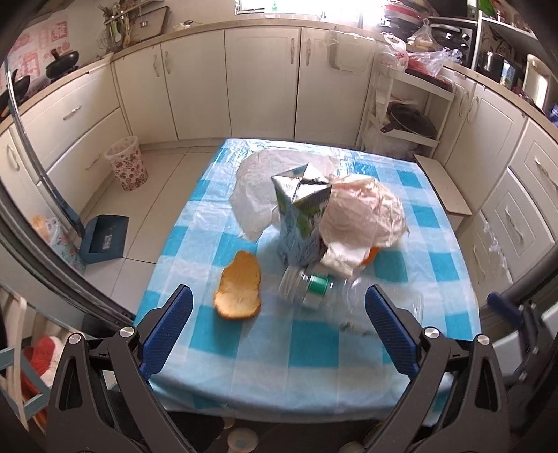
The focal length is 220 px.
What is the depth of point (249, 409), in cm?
16.2
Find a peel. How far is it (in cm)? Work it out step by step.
Position in the image: (239, 291)
Edge pixels: (218, 285), (260, 284)
Size in pixels = sqrt((260 - 218)**2 + (285 - 284)**2) = 42 px
True size ~ 5.0 cm
Distance from the camera = focal length * true size / size in pixels = 220 * 5.0 / 42 = 26.2 cm
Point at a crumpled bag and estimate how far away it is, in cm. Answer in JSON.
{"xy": [363, 216], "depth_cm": 22.7}
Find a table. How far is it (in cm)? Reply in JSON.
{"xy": [314, 376], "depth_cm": 18.3}
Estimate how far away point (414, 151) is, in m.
0.91
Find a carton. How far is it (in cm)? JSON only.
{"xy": [300, 213], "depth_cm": 18.6}
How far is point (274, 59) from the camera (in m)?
0.81
